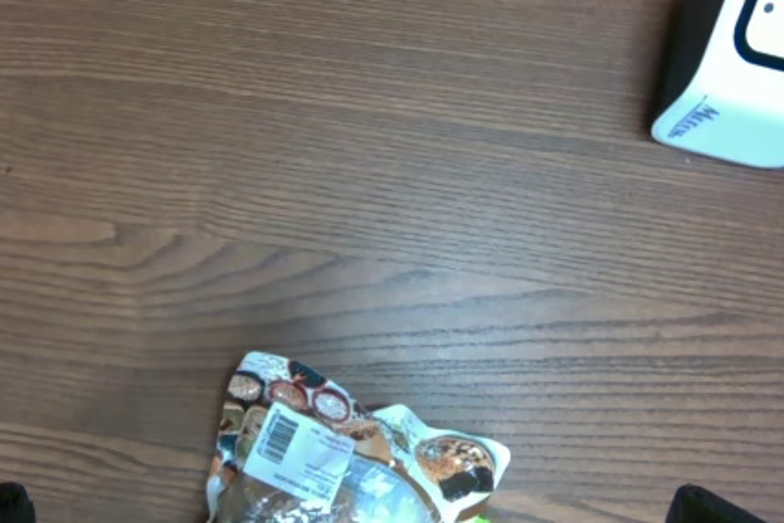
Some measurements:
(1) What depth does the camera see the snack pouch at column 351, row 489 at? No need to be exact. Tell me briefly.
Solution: 30 cm, roughly.
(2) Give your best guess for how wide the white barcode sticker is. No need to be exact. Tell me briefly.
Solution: Something like 5 cm.
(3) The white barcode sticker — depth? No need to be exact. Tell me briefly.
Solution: Close to 31 cm.
